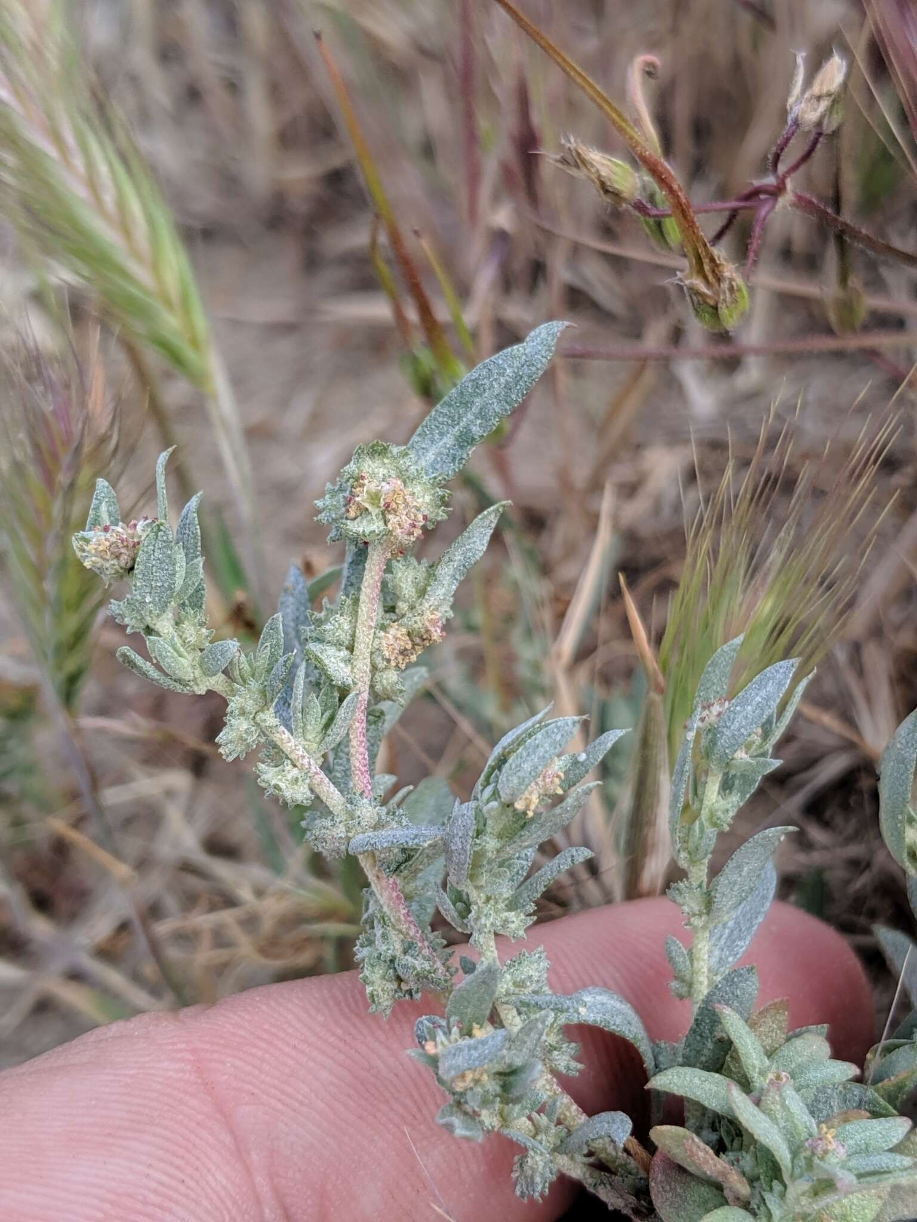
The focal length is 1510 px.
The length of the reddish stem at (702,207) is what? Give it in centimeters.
Tip to tip, the reddish stem at (702,207) measures about 1.1 centimetres.
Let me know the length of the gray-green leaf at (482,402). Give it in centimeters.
Lengthwise, the gray-green leaf at (482,402) comes in at around 1.4 centimetres.
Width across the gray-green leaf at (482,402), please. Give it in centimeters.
The real-world width of the gray-green leaf at (482,402) is close to 0.4 centimetres.
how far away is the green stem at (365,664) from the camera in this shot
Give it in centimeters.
The estimated depth of the green stem at (365,664) from the camera is 10.4 centimetres.
